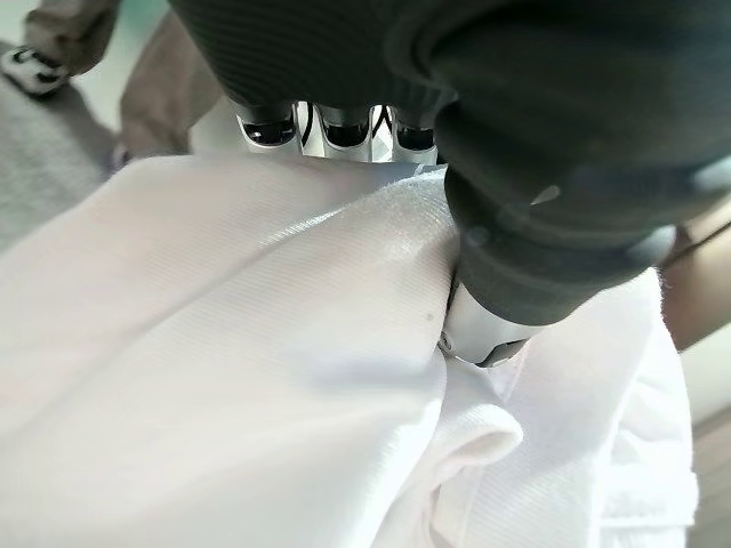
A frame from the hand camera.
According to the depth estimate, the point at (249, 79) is 3.2 inches from the camera.
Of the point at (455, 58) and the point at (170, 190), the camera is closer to the point at (455, 58).
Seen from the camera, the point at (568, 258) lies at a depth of 2.6 inches.
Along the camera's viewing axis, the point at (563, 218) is 2.2 inches out.
